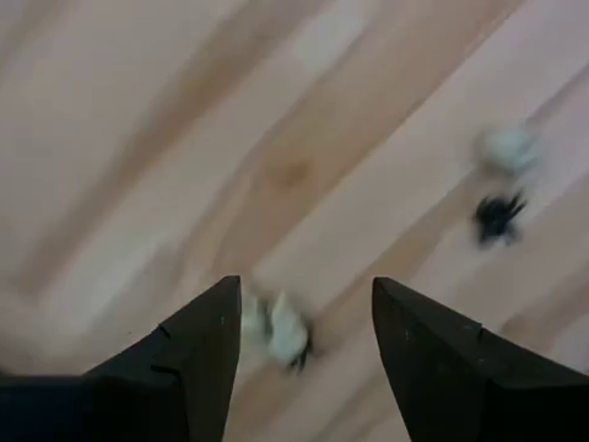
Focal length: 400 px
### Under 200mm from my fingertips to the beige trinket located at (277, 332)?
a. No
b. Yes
b

